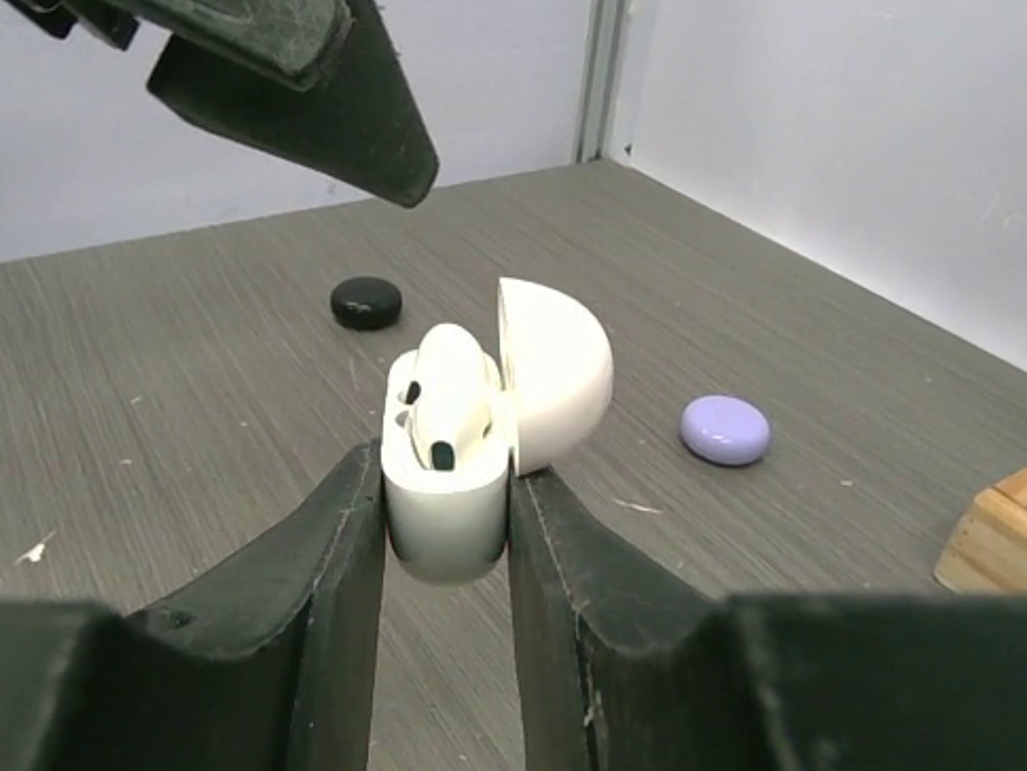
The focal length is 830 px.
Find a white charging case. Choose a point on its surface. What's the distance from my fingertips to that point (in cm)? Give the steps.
Where the fingertips would meet: pixel (446, 467), depth ≈ 14.9 cm
White charging case: pixel (485, 422), depth ≈ 13.1 cm
Ahead = object depth − fingertip depth = 13.1 − 14.9 = -1.8 cm
Right of the fingertips ≈ 0.6 cm
Down from the fingertips ≈ -0.9 cm
Straight-line distance = √(ahead² + right² + down²) = √((-1.8)² + 0.6² + (-0.9)²) = 2.1 cm
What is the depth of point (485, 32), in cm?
78.3
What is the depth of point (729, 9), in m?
0.74
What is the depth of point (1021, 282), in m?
0.58
